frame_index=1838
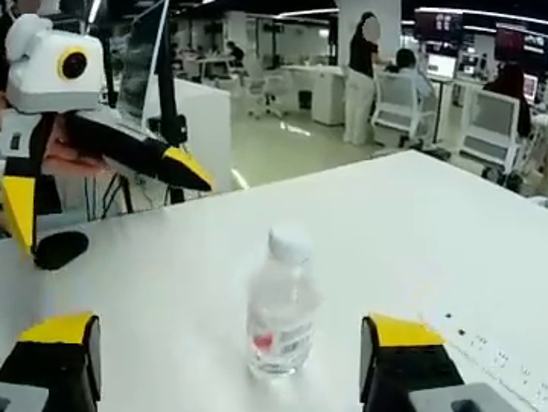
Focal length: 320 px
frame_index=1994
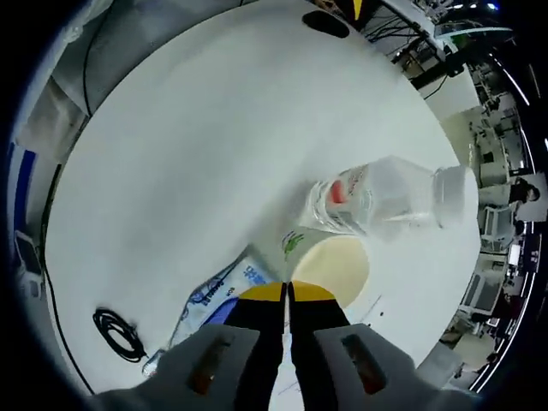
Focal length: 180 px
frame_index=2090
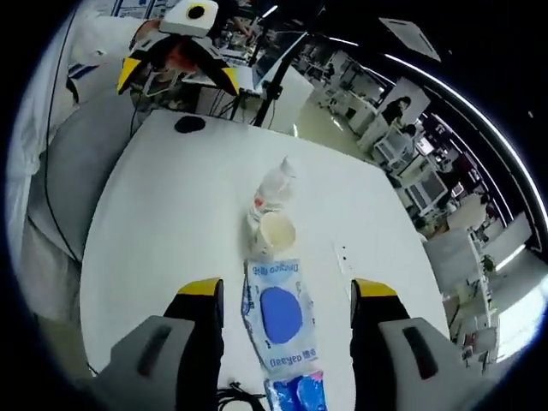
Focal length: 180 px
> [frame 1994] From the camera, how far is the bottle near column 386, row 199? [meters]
0.093
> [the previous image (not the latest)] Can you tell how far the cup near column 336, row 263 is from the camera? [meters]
0.112
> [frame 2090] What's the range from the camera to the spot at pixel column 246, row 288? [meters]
0.285
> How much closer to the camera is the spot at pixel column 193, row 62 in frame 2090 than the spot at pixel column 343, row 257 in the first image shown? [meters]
0.302
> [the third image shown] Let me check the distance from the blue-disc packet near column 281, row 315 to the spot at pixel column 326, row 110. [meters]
4.741
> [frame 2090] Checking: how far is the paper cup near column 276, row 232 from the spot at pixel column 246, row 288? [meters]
0.118
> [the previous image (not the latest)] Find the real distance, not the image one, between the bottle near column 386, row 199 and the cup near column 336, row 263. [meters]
0.053
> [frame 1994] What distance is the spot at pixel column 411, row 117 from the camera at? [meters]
0.284
